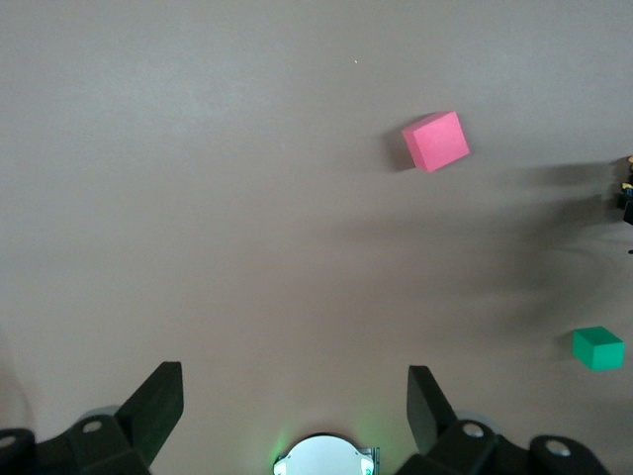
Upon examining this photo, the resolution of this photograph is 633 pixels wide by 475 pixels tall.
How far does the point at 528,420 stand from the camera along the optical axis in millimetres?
718

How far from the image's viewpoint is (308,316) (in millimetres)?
637

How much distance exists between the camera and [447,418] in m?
0.12

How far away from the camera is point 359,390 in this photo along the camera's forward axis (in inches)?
27.01

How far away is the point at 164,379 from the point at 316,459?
0.65 m

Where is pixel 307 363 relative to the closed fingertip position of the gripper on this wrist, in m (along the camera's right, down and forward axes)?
(-0.011, 0.150, 0.502)

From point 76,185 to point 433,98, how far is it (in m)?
0.53

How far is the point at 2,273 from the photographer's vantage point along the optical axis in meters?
0.60

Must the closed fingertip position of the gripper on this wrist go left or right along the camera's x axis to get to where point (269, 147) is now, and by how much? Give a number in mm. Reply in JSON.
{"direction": "left", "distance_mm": 62}

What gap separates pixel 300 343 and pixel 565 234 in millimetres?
465

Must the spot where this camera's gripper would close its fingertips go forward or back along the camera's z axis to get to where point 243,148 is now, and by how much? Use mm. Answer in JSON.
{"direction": "forward", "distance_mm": 387}

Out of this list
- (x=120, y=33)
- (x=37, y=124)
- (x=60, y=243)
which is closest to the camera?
(x=120, y=33)

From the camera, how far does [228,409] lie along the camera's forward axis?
692mm

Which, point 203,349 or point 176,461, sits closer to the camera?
point 203,349

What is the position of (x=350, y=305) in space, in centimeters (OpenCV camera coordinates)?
(5.1, 10.5, 63.3)

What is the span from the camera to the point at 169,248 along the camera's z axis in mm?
595

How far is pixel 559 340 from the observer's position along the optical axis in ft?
2.19

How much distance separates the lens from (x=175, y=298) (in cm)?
62.1

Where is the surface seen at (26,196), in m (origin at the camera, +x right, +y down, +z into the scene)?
(-0.435, -0.067, 0.563)

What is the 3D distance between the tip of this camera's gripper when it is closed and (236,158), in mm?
445

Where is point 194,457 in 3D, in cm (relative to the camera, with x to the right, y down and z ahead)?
(-23.9, 41.2, 72.5)

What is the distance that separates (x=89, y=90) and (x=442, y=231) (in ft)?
1.79

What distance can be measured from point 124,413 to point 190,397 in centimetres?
63.3

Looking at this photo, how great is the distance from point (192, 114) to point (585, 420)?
877 mm

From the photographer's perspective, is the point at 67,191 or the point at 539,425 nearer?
the point at 67,191

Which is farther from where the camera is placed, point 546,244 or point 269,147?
point 546,244

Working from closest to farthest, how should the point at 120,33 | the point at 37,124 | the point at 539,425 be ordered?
the point at 120,33
the point at 37,124
the point at 539,425
